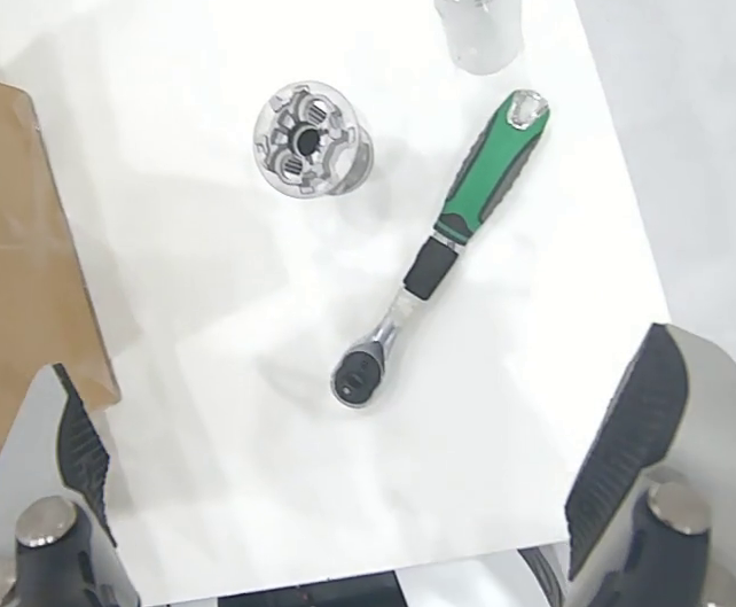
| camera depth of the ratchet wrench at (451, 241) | 31 cm |
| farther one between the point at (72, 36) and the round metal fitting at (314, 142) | The point at (72, 36) |
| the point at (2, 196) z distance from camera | 36 cm |
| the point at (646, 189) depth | 86 cm |
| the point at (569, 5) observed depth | 30 cm |
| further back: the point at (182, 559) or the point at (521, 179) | The point at (182, 559) |
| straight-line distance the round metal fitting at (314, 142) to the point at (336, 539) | 26 cm |
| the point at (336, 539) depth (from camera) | 37 cm |
